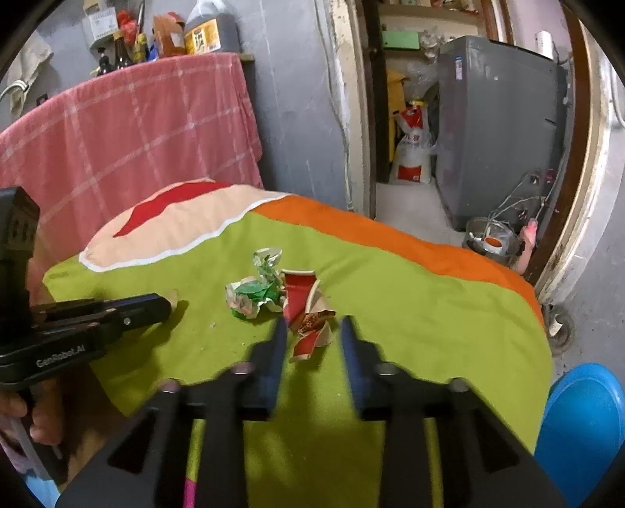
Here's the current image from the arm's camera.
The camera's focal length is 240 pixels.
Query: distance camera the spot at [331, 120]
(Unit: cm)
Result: 49.8cm or so.
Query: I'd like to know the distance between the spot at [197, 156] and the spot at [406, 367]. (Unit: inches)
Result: About 17.1in apart.
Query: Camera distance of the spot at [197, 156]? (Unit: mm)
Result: Looks like 369mm.
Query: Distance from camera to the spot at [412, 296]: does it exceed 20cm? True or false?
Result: False.
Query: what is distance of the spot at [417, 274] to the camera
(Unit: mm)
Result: Close to 182mm.
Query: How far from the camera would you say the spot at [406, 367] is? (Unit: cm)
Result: I'd say 12.8cm.
